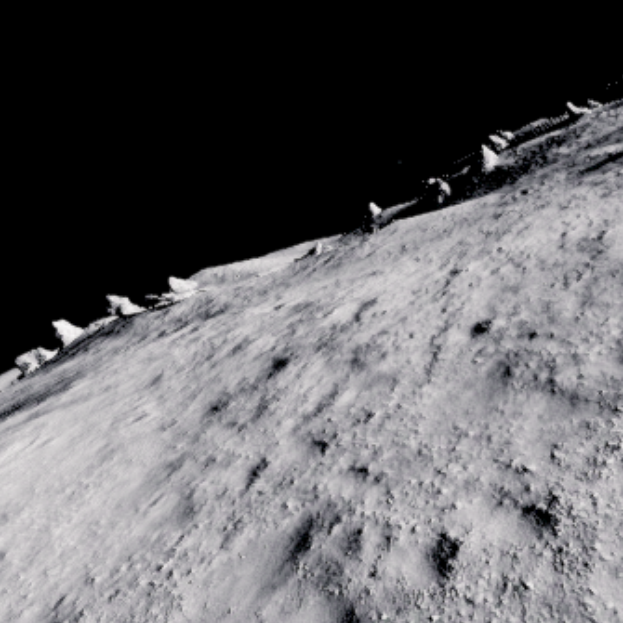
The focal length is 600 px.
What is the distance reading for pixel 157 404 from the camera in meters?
14.7

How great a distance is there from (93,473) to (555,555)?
9.01 metres

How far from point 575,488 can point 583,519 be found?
51 centimetres

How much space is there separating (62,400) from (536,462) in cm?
1490

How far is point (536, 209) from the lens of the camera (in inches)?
858

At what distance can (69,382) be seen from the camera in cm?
2302

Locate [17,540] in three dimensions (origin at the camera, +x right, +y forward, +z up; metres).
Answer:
(-4.60, 10.03, -3.67)

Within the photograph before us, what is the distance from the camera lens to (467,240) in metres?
21.5

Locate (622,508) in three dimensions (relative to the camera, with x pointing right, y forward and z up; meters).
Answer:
(3.01, 5.38, -1.91)

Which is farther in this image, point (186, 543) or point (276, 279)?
point (276, 279)

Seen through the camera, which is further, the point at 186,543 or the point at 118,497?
the point at 118,497

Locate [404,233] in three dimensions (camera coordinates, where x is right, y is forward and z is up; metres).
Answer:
(5.37, 33.29, 4.35)

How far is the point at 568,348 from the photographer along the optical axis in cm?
896

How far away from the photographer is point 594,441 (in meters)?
6.52

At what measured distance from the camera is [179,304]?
42065 millimetres

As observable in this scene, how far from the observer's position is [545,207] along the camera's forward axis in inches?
836

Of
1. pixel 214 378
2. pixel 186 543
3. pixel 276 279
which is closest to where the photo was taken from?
pixel 186 543

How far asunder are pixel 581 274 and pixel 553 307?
66.0 inches

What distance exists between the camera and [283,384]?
509 inches

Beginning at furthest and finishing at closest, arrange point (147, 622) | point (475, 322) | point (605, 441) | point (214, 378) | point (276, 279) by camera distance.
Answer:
point (276, 279) > point (214, 378) > point (475, 322) > point (147, 622) > point (605, 441)

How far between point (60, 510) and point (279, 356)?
6253mm

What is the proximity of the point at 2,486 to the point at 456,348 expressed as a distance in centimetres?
933
